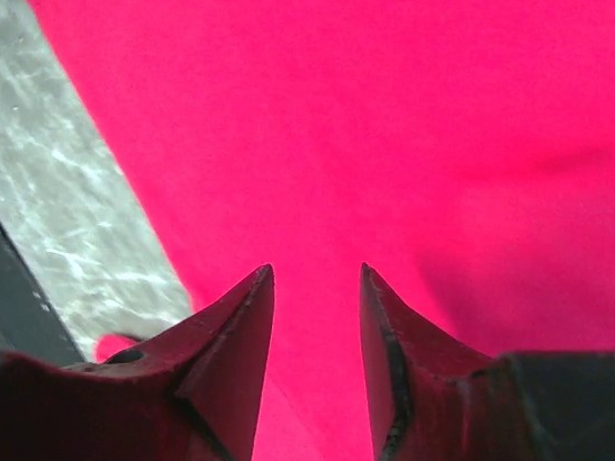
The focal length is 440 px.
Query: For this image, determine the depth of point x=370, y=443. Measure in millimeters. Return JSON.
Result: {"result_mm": 252}
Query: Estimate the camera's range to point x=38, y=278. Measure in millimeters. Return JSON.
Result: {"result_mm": 338}
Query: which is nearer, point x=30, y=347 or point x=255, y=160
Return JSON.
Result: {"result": "point x=255, y=160"}
